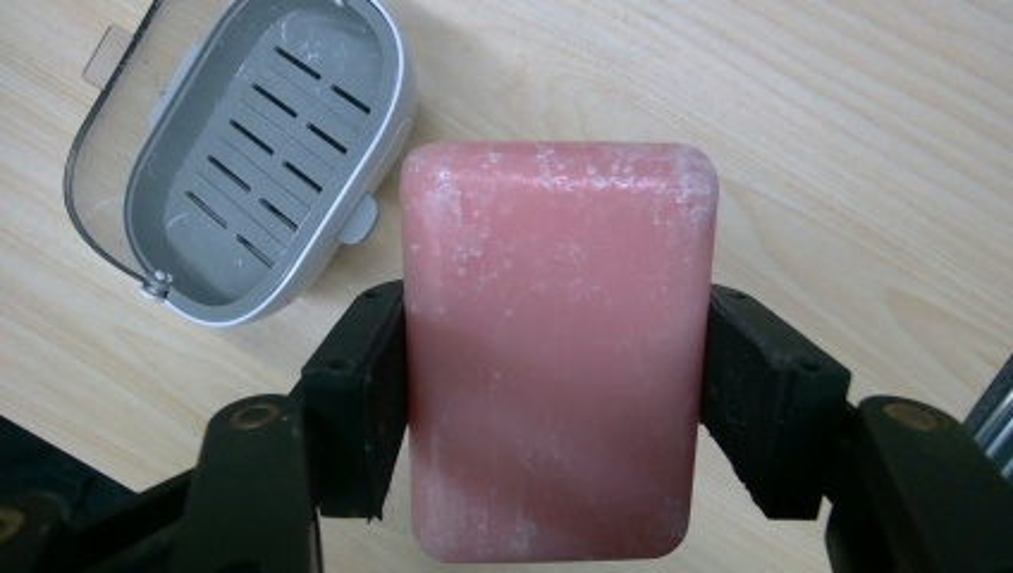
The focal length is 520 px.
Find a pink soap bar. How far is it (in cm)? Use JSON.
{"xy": [560, 230], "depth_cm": 7.8}
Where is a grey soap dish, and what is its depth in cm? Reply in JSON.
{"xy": [244, 134], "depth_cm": 19.8}
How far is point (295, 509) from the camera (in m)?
0.053
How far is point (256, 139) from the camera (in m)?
0.197
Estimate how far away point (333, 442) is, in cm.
7.0
